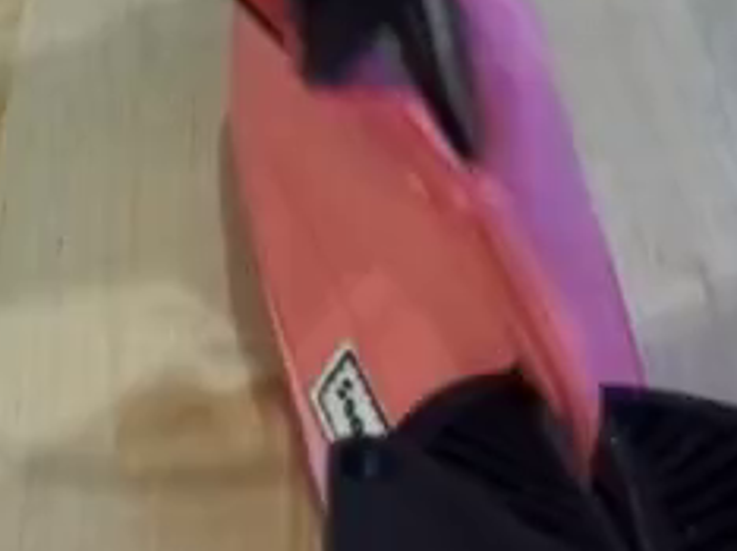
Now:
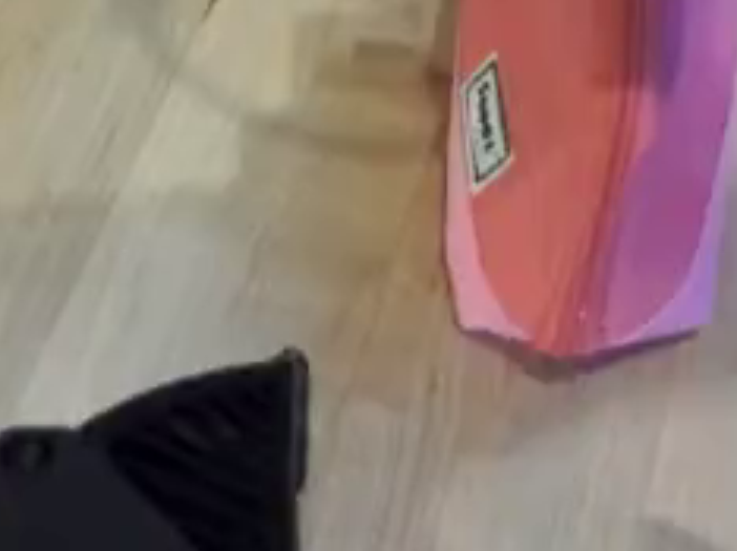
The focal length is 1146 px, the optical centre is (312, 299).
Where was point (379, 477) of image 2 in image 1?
out of view
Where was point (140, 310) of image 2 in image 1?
out of view
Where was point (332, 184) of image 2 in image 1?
out of view
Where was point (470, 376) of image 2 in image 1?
out of view
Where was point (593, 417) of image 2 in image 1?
out of view
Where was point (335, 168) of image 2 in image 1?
out of view
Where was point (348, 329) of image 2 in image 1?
out of view
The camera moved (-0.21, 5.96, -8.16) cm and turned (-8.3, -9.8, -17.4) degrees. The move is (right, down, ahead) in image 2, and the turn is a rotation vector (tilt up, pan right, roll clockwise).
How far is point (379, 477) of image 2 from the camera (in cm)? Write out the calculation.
Match in image 1: out of view, so can't triangulate
Estimated depth: about 33.2 cm
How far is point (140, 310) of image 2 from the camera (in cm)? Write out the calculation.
Match in image 1: out of view, so can't triangulate
Estimated depth: about 35.6 cm
